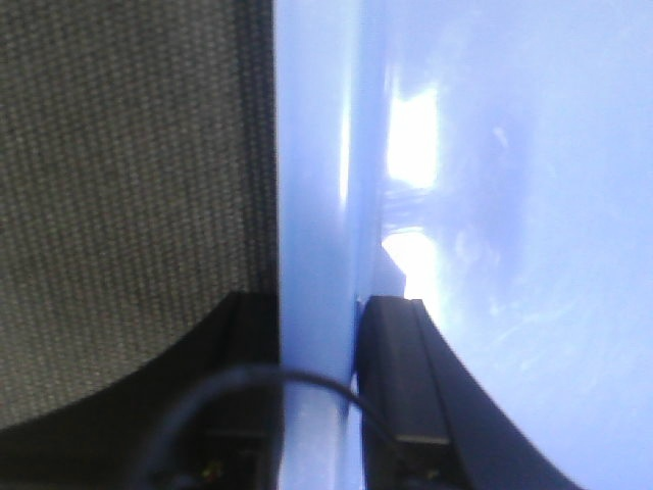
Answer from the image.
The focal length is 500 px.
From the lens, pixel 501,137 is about 11 cm away.
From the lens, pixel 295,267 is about 9 cm away.
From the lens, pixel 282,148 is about 8 cm away.
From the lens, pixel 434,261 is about 12 cm away.
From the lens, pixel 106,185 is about 12 cm away.
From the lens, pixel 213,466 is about 7 cm away.
